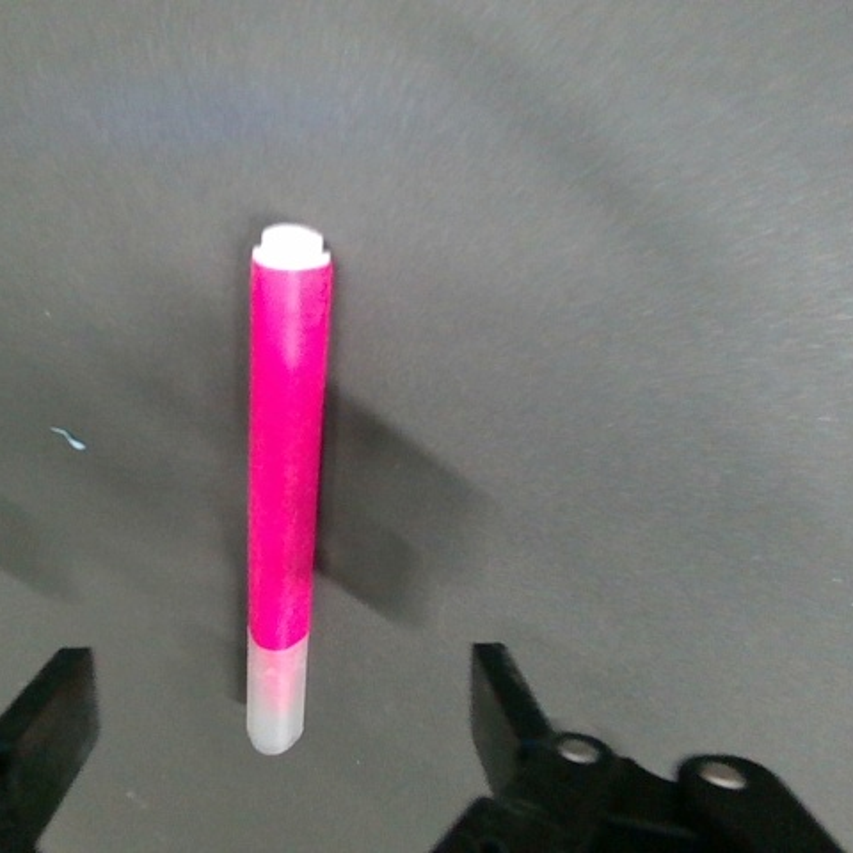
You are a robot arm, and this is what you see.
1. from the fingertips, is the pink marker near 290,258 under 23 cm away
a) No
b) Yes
b
